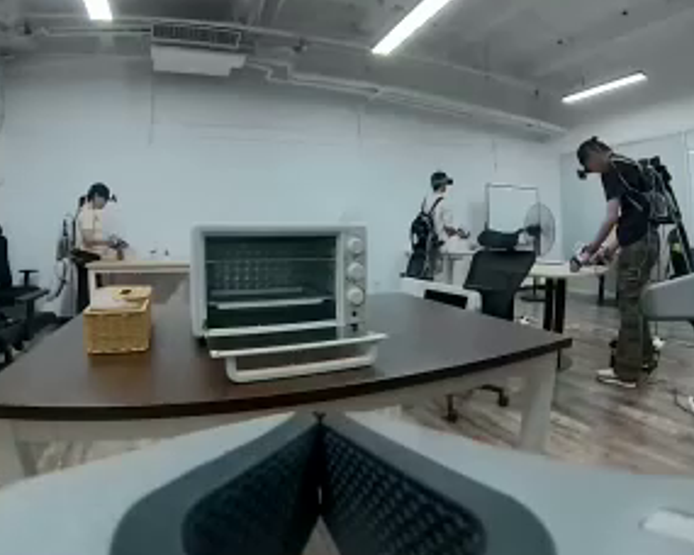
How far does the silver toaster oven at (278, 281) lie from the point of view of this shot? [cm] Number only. 107.9
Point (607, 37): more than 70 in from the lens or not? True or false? true
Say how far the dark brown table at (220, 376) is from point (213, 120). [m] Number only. 3.947
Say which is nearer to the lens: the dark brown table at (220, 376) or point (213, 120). dark brown table at (220, 376)
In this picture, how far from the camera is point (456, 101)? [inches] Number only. 180.5
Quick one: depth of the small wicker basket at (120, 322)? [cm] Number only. 68.0
